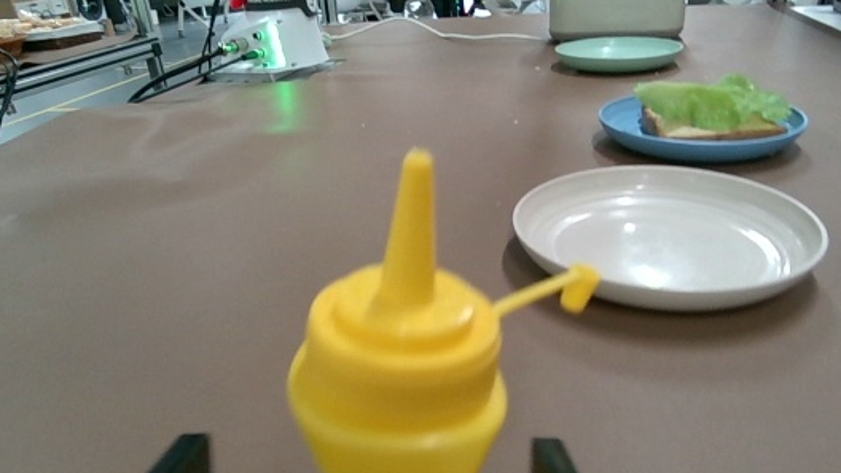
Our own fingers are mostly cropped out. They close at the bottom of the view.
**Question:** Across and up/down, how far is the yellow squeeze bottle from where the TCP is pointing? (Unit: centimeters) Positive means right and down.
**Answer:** (0.7, -3.8)

